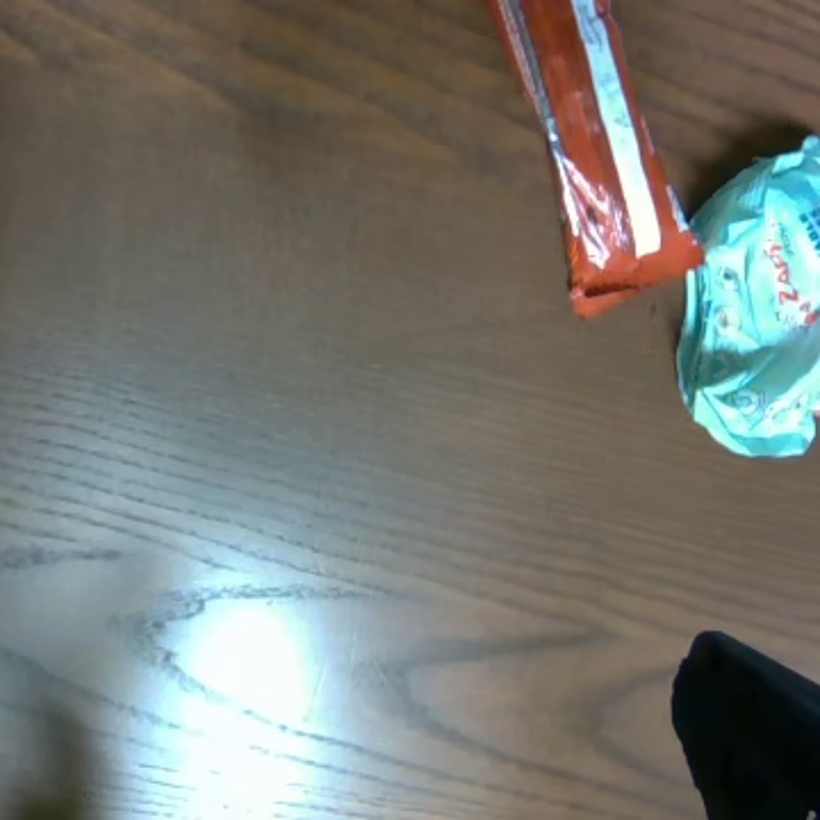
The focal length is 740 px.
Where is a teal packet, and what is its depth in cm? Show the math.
Pixel: (773, 219)
Endpoints: (742, 455), (779, 157)
Apparent size = √((779 − 742)² + (455 − 157)²) = 300 px
Physical size ≈ 11.7 cm
Distance = focal length × physical size ÷ apparent size = 740 × 11.7 ÷ 300 = 28.9 cm
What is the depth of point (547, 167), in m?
0.293
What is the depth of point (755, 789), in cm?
8.1
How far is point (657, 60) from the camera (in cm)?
28.8
